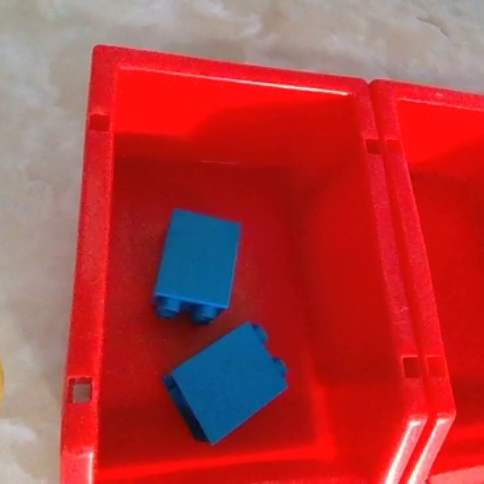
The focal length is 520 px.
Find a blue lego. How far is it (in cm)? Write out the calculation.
Position in the image: (231, 379)
Edges: (206, 349), (250, 416)
Apparent size = √((250 − 206)² + (416 − 349)²) = 80 px
Physical size ≈ 3.1 cm
Distance = focal length × physical size / apparent size = 520 × 3.1 / 80 = 20.1 cm
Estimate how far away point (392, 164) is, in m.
0.22
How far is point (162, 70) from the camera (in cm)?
20.5
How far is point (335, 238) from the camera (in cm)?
23.8
